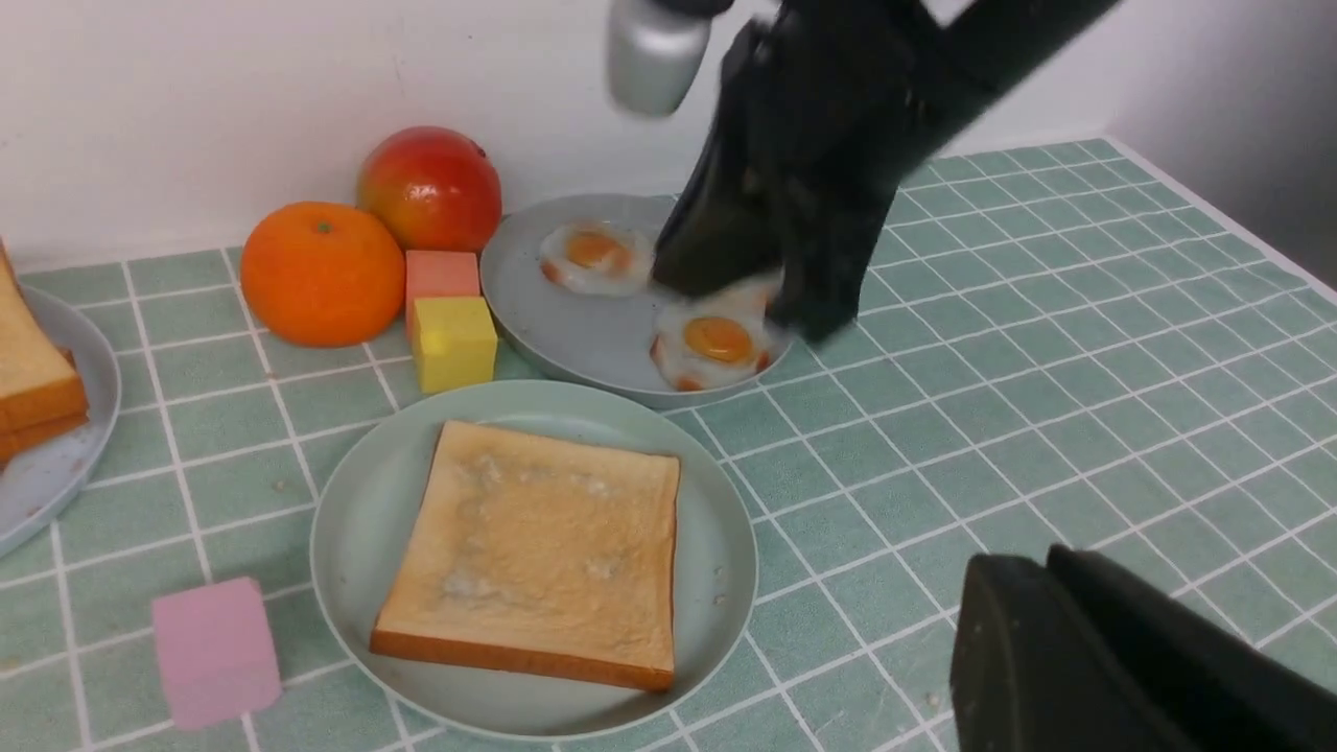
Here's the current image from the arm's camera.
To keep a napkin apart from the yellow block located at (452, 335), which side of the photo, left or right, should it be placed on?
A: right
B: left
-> A: right
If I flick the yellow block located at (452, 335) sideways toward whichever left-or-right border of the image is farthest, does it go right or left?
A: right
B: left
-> A: right
